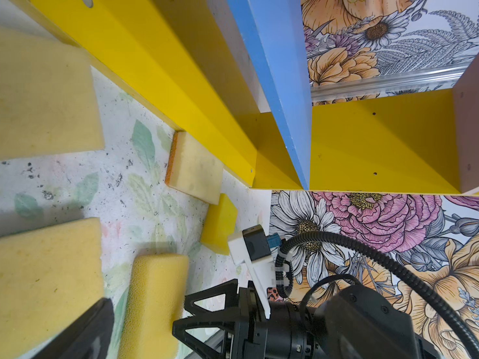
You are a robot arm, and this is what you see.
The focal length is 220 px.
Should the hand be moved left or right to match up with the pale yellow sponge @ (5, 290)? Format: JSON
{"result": "left"}

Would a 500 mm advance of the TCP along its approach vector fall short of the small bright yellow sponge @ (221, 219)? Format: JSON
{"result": false}

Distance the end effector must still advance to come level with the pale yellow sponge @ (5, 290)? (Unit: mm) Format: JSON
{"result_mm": 28}

